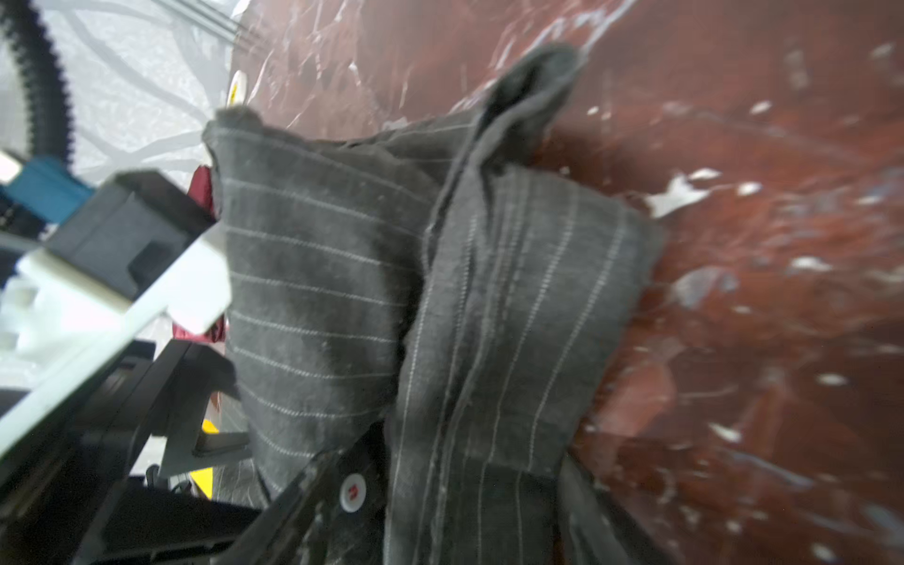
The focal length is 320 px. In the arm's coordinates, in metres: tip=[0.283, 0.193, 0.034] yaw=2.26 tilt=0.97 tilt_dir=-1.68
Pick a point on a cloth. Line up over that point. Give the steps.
Cloth: at (453, 301)
Going straight down, the gripper lands at: (491, 444)
Gap right in the image ≈ 0.019 m, after correcting for the viewing angle (in raw pixels, the point is left of the landing spot)
Gap up in the image ≈ 0.044 m
Image right, in the arm's axes = (cos(yaw), sin(yaw)) = (cos(2.26), sin(2.26)) = (-0.636, 0.772)
Image up, in the arm's axes = (-sin(yaw), cos(yaw)) = (-0.772, -0.636)
Move = gap right · image right + gap up · image up = 0.019 · (-0.636, 0.772) + 0.044 · (-0.772, -0.636) = (-0.046, -0.013) m
Goal = tip + move = (0.283, 0.193) + (-0.046, -0.013) = (0.237, 0.180) m
Distance to move = √((-0.046)² + (-0.013)²) = 0.048 m
Already lined up (within 0.02 m)? 0.048 ≥ 0.02, so no
